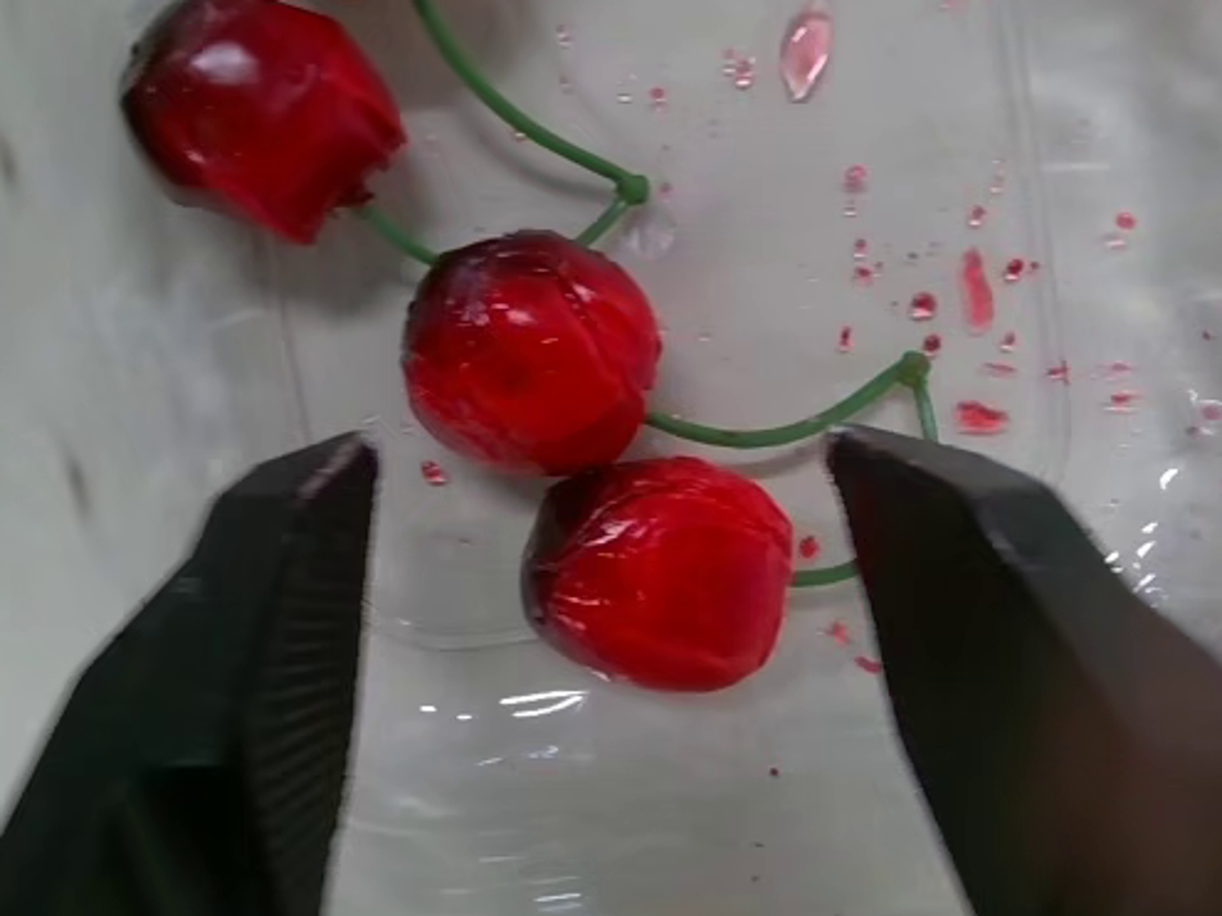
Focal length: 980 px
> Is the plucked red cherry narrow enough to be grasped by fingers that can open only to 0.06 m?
Yes
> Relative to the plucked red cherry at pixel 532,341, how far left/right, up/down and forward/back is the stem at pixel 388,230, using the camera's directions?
0.019 m to the left, then 0.015 m up, then 0.019 m forward
